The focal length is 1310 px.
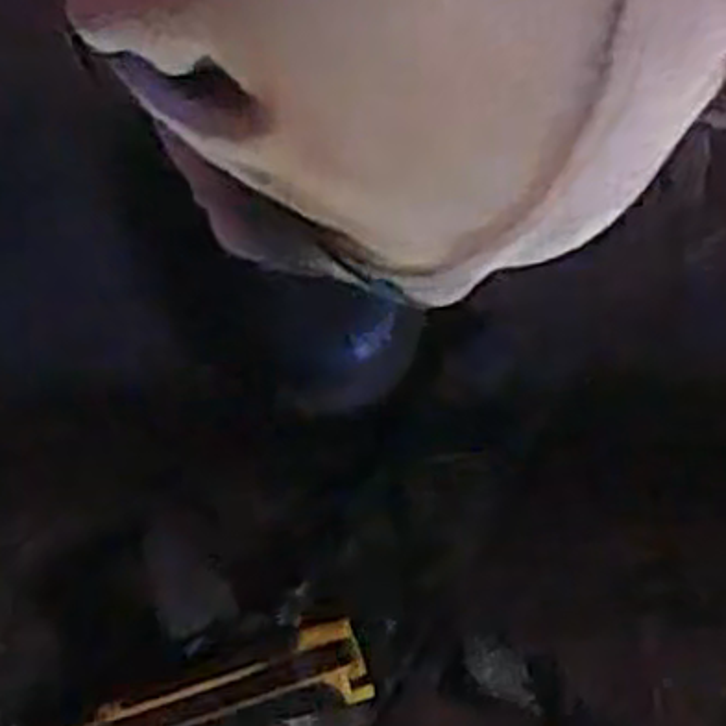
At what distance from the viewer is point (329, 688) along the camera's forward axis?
0.58 m

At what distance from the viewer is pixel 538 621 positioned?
61.3cm

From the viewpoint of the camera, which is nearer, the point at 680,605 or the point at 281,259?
the point at 281,259

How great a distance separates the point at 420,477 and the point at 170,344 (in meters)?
0.14

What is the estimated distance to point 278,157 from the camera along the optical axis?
26.6 centimetres

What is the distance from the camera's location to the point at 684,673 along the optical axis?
0.62 metres

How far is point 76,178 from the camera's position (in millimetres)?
649

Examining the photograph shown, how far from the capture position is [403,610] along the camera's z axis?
597 millimetres

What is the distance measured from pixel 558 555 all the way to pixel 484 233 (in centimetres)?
37.5

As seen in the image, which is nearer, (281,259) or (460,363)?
(281,259)

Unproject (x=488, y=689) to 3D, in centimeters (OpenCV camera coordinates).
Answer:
(5.8, 15.1, 60.4)

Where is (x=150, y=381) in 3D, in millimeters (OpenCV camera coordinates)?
(-105, 9, 639)

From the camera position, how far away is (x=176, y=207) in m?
0.64

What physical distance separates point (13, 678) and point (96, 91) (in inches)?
11.33

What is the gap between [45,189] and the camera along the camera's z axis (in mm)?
649

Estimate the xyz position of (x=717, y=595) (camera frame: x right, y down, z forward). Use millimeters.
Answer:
(167, 110, 627)

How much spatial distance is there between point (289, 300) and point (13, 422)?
15.0cm

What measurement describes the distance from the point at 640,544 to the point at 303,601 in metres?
0.16

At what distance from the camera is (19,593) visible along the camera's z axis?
61.9 cm

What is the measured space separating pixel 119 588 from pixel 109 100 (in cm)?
23.8
